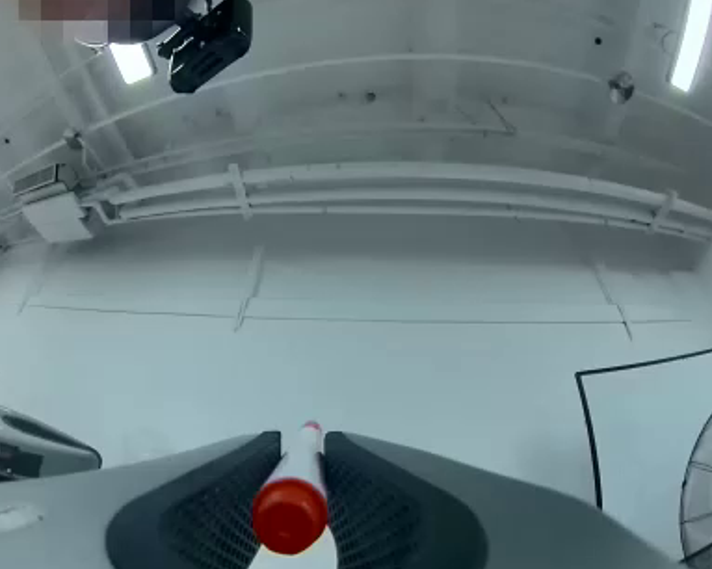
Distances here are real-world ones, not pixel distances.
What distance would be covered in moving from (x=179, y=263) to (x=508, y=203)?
2315 millimetres

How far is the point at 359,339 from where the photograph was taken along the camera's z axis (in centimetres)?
149.8

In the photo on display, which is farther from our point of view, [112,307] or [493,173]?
[112,307]

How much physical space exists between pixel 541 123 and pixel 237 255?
8.506ft

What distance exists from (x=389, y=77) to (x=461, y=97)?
0.604m

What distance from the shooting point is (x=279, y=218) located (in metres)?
2.216

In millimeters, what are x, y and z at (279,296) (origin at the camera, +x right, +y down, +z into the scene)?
(-477, 74, 1716)

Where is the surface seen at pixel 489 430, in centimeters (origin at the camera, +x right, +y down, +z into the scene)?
(63.8, 66.2, 117.4)

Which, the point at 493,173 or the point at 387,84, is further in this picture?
the point at 387,84

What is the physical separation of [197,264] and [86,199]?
1192 millimetres

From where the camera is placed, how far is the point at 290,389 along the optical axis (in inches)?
51.97

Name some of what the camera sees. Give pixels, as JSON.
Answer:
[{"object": "marker", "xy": [292, 514]}]

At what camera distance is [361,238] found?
2.025 meters

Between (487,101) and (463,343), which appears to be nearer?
(463,343)

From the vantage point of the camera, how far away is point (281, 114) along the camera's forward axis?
80.90 inches

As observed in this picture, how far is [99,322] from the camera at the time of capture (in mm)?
1575

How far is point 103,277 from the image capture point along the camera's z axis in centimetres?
187.4

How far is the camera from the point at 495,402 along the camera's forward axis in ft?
4.119
